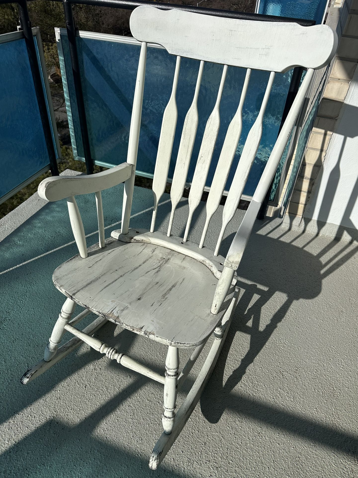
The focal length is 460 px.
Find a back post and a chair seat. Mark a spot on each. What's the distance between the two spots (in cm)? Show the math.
Back post: pixel (134, 139), depth ≈ 131.0 cm
Chair seat: pixel (145, 290), depth ≈ 119.4 cm
Offset in the image plane ≈ 42.2 cm
Depth offset = 131.0 - 119.4 = 11.6 cm
Straight-line distance = sqrt(offset in the image plane^2 + depth offset^2) = sqrt(42.2^2 + 11.6^2) = 43.8 cm
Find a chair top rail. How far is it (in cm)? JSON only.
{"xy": [236, 40], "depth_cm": 114.3}
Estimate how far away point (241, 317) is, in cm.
164.9
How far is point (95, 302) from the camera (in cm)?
113.8
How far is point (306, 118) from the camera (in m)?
1.853
